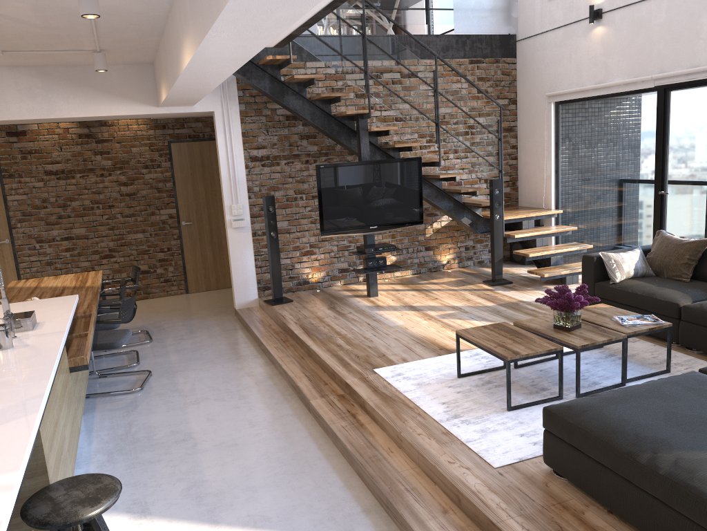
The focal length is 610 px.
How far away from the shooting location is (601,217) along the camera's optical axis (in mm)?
7007

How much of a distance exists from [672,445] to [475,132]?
491 centimetres

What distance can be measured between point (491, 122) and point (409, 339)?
296 cm

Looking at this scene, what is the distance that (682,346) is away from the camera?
4690mm

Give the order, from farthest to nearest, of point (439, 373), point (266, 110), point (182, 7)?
1. point (266, 110)
2. point (439, 373)
3. point (182, 7)

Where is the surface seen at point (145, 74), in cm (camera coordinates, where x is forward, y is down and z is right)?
(644, -211, -219)

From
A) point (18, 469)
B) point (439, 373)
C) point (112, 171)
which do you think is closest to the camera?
point (18, 469)

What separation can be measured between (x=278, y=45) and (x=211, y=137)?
2.93 meters

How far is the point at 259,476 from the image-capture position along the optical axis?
11.8ft

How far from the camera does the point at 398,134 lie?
24.8ft

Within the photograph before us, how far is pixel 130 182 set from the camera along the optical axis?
8.20m

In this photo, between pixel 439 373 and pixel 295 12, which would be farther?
pixel 439 373

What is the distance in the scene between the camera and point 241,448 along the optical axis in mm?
3969

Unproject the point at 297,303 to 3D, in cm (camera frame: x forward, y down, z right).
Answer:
(687, 32, -62)

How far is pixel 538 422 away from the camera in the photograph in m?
3.58

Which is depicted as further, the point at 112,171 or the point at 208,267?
the point at 208,267

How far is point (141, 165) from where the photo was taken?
323 inches

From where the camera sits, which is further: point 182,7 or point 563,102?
point 563,102

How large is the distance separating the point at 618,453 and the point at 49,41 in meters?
5.05

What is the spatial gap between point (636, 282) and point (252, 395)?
3.33m

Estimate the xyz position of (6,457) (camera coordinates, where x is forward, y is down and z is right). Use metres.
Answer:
(2.06, 0.61, -1.17)

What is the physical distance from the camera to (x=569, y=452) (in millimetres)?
2861

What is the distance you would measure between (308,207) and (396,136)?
142 centimetres
